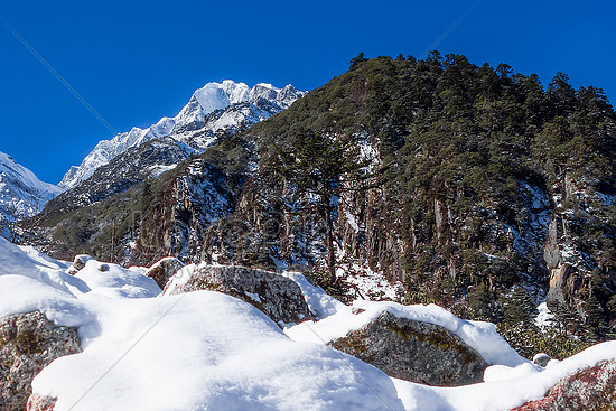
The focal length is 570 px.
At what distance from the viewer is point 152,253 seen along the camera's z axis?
71.0 meters

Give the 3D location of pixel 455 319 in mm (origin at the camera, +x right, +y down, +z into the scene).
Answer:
(2557, 2080, 10594)

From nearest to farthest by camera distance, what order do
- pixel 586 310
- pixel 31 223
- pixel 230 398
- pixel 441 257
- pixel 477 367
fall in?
pixel 230 398
pixel 477 367
pixel 31 223
pixel 586 310
pixel 441 257

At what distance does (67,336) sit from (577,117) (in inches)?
3174

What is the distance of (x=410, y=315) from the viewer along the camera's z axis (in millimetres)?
10130

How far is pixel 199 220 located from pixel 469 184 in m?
34.1

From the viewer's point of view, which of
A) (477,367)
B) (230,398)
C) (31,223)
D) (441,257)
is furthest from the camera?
(441,257)

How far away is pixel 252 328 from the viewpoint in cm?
635

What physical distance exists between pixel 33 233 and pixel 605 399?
33055mm

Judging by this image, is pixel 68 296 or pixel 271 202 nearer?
pixel 68 296

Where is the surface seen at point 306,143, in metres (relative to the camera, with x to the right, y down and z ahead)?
(-0.31, -3.51, 34.41)

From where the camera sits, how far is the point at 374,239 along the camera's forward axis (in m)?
77.6

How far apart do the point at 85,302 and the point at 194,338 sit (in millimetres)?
1503

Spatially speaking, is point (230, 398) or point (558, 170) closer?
point (230, 398)

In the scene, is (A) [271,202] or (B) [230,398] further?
(A) [271,202]

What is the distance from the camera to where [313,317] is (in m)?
12.5

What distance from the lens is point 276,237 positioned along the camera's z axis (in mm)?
53047

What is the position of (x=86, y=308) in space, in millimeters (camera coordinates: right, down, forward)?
(-2512, 1169, 6147)

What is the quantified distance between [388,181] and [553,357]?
2315 inches

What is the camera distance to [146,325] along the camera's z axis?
5871 millimetres

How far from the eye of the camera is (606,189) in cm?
6926

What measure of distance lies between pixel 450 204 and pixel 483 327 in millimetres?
61070

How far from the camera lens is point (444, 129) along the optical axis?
8049 cm
